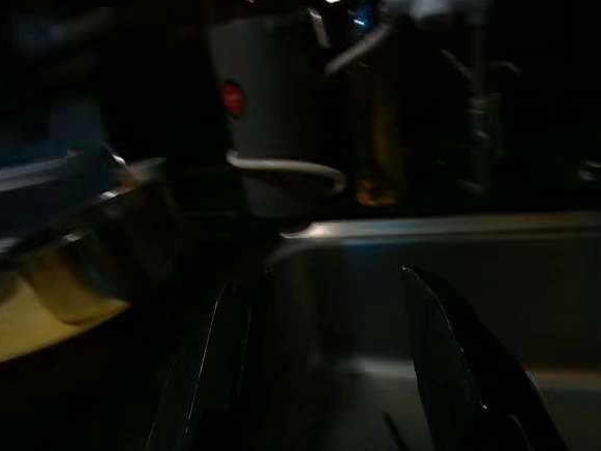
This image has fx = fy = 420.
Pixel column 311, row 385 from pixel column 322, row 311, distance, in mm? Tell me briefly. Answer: The distance is about 92 mm.
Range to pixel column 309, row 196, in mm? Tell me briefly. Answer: 540 mm, roughly.
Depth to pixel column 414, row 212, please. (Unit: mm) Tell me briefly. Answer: Pixel column 414, row 212 sits about 510 mm away.
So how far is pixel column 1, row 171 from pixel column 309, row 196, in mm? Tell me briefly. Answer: Looks like 407 mm.
